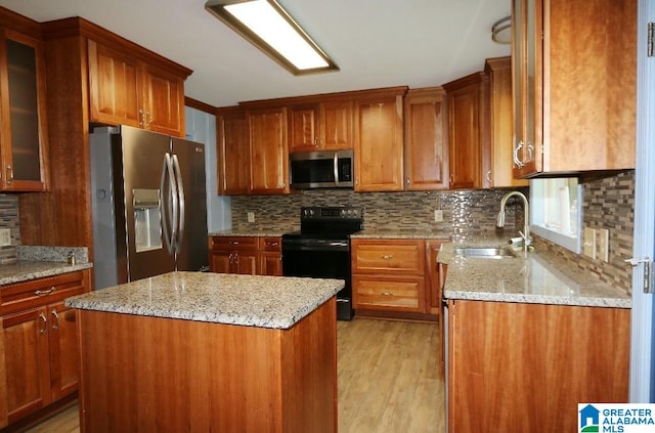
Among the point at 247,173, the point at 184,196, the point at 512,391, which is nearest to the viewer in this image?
the point at 512,391

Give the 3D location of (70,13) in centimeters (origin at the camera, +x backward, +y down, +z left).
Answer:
(-227, -119, 152)

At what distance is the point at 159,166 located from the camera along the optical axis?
2.72 meters

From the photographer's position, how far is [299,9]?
219cm

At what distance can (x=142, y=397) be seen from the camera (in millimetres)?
1389

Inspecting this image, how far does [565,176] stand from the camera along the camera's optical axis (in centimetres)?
171

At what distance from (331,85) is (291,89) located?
42 cm

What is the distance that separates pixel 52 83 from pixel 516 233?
397cm

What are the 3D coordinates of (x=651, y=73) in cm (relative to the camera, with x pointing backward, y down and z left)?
(-117, -43, -98)

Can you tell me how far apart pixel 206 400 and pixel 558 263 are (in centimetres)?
180

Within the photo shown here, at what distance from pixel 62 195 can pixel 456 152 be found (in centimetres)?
323

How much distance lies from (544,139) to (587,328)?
664mm

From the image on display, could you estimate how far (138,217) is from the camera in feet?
8.68

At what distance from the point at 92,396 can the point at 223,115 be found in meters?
3.66

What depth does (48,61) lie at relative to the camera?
2.45 metres

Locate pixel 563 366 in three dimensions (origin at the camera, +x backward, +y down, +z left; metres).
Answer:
(-1.35, 0.53, -0.83)

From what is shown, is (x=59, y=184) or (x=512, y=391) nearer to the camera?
(x=512, y=391)

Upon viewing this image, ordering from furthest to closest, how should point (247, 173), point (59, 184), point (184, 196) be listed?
point (247, 173)
point (184, 196)
point (59, 184)

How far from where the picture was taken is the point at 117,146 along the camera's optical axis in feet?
7.98

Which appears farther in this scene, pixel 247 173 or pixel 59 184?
pixel 247 173

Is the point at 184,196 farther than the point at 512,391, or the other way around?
the point at 184,196

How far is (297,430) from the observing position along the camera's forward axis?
1309 mm

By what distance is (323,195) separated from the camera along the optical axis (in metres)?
4.56
